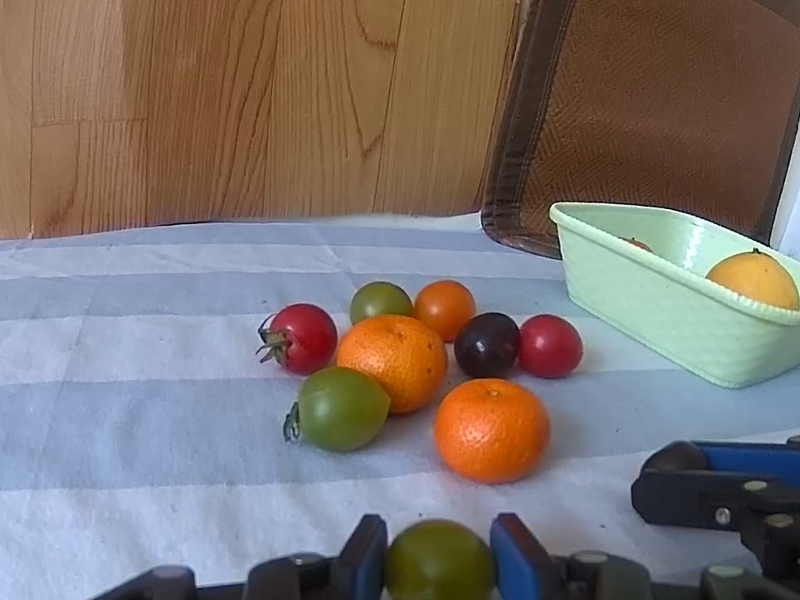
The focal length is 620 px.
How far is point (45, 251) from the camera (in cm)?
33.1
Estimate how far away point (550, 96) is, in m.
0.463
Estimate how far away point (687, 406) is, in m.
0.281
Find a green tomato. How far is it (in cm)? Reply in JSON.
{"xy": [439, 577], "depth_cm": 13.7}
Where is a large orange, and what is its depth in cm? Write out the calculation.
Location: (490, 431)
Edge pixels: (434, 431), (549, 431)
Span in pixels = 549 - 434 = 115 px
Real span ~ 3.8 cm
Distance = focal length * real span / span in pixels = 620 * 3.8 / 115 = 20.5 cm
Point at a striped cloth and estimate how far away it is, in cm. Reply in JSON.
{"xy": [1, 431], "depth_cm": 17.8}
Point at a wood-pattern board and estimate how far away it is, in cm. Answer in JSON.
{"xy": [33, 26], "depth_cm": 29.7}
